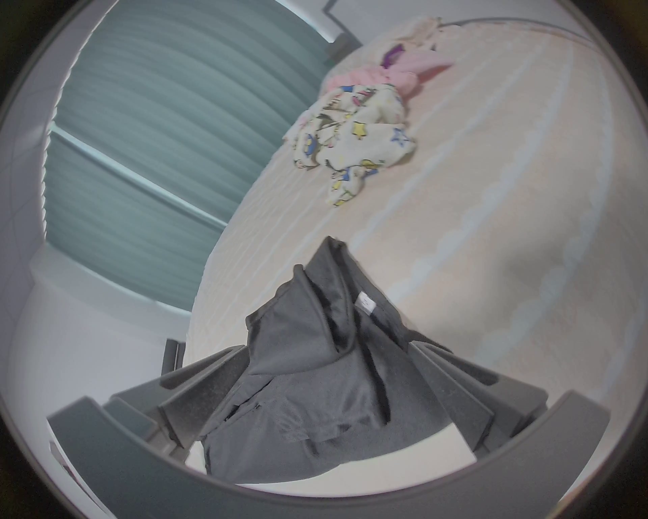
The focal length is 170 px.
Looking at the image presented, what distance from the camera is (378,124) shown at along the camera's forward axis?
16.2 centimetres

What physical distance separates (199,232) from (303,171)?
5.330ft

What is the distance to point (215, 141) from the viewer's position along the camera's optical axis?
43.14 inches

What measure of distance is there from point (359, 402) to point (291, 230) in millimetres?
282

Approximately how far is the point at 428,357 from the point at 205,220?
1.889 metres

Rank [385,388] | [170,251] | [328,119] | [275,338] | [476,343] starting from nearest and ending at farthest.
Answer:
1. [476,343]
2. [385,388]
3. [275,338]
4. [328,119]
5. [170,251]

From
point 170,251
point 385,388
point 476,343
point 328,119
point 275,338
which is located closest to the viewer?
point 476,343

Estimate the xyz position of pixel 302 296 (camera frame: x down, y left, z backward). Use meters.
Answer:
(0.042, 0.023, -0.193)

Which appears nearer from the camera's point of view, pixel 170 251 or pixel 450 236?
pixel 450 236

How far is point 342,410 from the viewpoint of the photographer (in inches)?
4.26

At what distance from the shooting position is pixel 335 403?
0.375 ft

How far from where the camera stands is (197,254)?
166.9 cm

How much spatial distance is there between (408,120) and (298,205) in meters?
0.250

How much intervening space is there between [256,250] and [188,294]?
7.472 feet

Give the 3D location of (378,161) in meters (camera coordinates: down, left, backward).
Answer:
(-0.118, -0.067, -0.189)

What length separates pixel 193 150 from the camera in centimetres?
107.7

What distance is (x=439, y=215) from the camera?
133 mm

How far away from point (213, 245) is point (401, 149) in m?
1.960

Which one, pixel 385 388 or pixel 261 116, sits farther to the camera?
pixel 261 116

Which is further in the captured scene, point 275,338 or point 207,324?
point 207,324

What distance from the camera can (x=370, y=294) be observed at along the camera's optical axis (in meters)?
0.151

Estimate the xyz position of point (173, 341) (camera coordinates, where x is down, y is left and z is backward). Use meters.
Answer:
(1.020, 1.875, -1.647)

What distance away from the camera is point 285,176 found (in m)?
0.534
